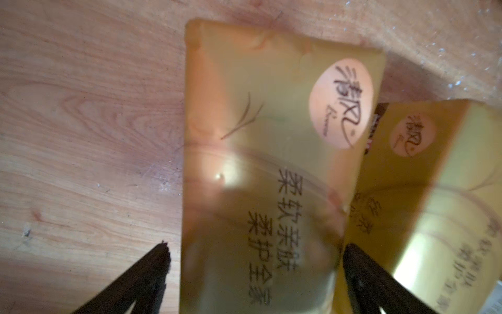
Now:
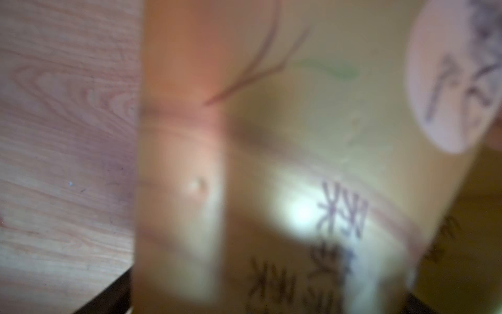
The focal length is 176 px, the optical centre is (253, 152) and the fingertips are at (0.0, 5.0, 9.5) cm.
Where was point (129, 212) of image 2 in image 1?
[143, 207]
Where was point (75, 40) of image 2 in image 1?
[111, 79]
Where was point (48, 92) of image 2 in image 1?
[87, 115]
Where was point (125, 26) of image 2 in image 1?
[148, 68]
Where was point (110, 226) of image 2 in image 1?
[128, 219]
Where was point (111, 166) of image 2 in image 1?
[131, 170]
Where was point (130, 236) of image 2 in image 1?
[144, 227]
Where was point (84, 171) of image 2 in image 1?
[110, 175]
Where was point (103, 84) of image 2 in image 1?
[129, 110]
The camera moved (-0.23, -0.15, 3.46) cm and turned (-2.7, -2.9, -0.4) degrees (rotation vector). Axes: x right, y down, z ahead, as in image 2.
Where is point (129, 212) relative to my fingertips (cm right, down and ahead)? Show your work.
Same point in image 1: (143, 207)
Lens distortion: small
With the camera's turn undone = (143, 207) rotated by (2.7, 2.9, 0.4) degrees = (156, 196)
Disparity in x = 156 - 129 = 27 px
Pixels from centre = 156 - 253 = -97 px
Depth = (focal length × move right - pixels from centre × move ahead) / disparity = (176 × (-0.23) - (-97) × 3.46) / 27 = (-40.48 - (-335.62)) / 27 = 295.14 / 27 = 10.9 cm
Right of the camera ≈ -7.7 cm
Down from the camera ≈ 3.5 cm
From the fingertips = (right, down, depth) - fingertips = (-7.7, 3.5, 10.9) - (0.0, 5.0, 9.5) = (-7.7, -1.5, 1.4) cm
If I closed now, would that point be between the fingertips? no
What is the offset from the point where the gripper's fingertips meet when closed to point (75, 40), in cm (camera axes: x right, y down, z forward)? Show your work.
Same point in image 1: (111, 79)
Lens distortion: small
With the camera's turn undone = (111, 79) rotated by (2.7, 2.9, 0.4) degrees = (123, 71)
Disparity in x = 123 - 75 = 48 px
Pixels from centre = 123 - 253 = -130 px
Depth = (focal length × move right - pixels from centre × move ahead) / disparity = (176 × (-0.23) - (-130) × 3.46) / 48 = (-40.48 - (-449.8)) / 48 = 409.32 / 48 = 8.5 cm
Right of the camera ≈ -8.7 cm
Down from the camera ≈ -5.1 cm
From the fingertips = (right, down, depth) - fingertips = (-8.7, -5.1, 8.5) - (0.0, 5.0, 9.5) = (-8.7, -10.1, -1.0) cm
If I closed now, would that point be between the fingertips? no
